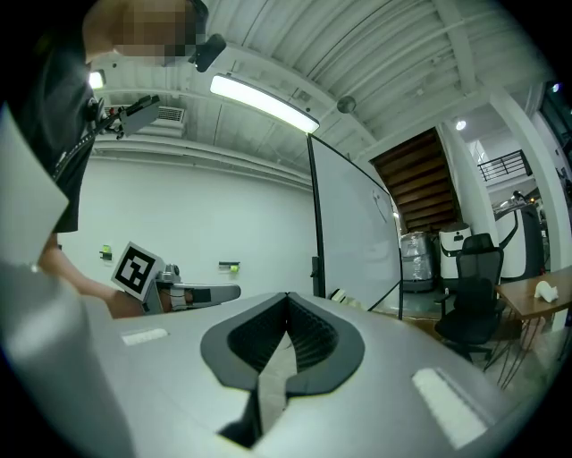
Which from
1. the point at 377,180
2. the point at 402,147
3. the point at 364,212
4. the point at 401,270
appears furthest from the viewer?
the point at 377,180

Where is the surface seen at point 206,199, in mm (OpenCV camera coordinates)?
(-1217, -421, 1836)

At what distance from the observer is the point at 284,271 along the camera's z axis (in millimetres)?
2229

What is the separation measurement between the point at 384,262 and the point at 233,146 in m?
2.445

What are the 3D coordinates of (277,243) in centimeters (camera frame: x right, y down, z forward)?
(-15.7, 27.0, 227.0)

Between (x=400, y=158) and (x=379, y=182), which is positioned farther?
(x=379, y=182)

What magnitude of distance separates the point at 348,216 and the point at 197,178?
2.198 m

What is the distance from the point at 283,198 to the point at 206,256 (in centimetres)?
166.0

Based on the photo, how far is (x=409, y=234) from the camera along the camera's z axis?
1.860 meters

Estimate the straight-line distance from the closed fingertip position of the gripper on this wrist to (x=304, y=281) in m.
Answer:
2.483

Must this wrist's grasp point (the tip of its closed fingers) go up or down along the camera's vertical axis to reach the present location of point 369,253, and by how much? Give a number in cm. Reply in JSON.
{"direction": "down", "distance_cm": 8.7}

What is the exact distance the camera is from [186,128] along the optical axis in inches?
54.38

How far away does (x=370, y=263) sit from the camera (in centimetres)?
64.9

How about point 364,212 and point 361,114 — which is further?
point 361,114

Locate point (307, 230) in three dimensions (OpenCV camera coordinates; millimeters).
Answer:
(423, 50, 2676)

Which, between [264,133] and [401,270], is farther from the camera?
[264,133]

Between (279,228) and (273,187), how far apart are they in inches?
31.18

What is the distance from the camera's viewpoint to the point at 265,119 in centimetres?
148.0

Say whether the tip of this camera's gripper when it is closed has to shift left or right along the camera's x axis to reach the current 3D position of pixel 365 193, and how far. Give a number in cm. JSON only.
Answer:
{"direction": "right", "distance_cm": 50.7}

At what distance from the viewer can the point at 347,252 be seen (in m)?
0.538

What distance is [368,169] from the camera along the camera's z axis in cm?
215.2

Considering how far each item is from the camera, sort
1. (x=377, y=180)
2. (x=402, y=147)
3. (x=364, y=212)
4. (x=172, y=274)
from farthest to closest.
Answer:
(x=377, y=180) > (x=402, y=147) > (x=364, y=212) > (x=172, y=274)

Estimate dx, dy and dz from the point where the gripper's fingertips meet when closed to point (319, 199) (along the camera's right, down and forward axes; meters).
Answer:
(0.133, -0.164, 0.397)

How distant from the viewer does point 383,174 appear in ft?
6.754

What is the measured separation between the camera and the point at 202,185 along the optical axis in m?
1.842

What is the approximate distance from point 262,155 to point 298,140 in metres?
0.675

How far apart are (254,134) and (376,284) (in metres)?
2.230
